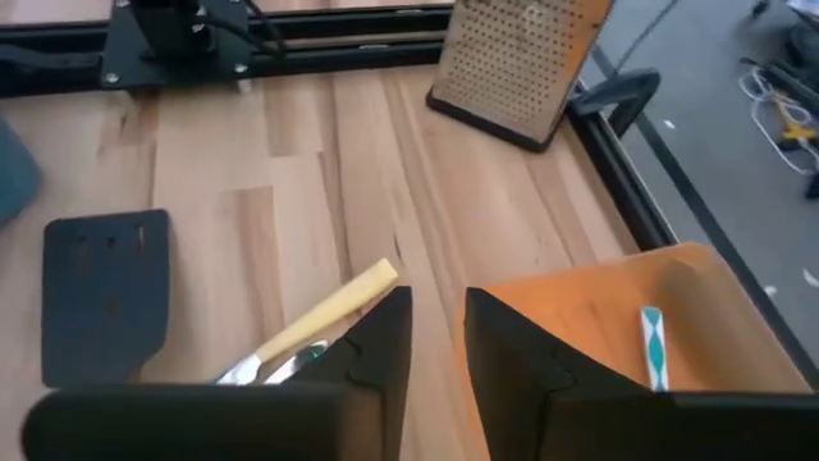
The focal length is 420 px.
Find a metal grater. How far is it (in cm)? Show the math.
Pixel: (518, 40)
Endpoints: (451, 24), (576, 78)
Size in pixels = sqrt((576 - 451)^2 + (78 - 24)^2) = 136 px
Actual size: about 11.1 cm
Depth = focal length * actual size / size in pixels = 420 * 11.1 / 136 = 34.3 cm
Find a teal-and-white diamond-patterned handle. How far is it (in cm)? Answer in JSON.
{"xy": [653, 314], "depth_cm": 30.9}
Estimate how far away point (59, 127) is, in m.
0.354
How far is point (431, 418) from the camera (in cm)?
27.0
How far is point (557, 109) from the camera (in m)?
0.355
